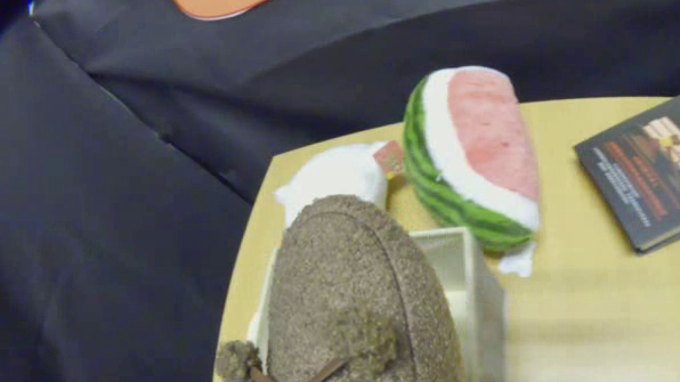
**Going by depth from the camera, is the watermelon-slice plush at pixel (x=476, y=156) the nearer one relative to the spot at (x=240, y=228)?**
Yes.

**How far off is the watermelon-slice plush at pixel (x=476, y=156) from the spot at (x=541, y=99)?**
approx 38.2 cm

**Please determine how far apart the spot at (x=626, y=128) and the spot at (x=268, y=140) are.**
It comes to 72.7 cm.

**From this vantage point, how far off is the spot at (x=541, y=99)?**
Maybe 61.2 cm.

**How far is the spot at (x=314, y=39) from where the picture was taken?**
63.0 cm.

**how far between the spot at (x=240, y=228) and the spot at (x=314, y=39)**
That's roughly 64.6 cm.

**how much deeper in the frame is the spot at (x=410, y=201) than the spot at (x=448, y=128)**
By about 13.6 cm.

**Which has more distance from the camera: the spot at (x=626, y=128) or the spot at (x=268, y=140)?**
The spot at (x=268, y=140) is the farther one.

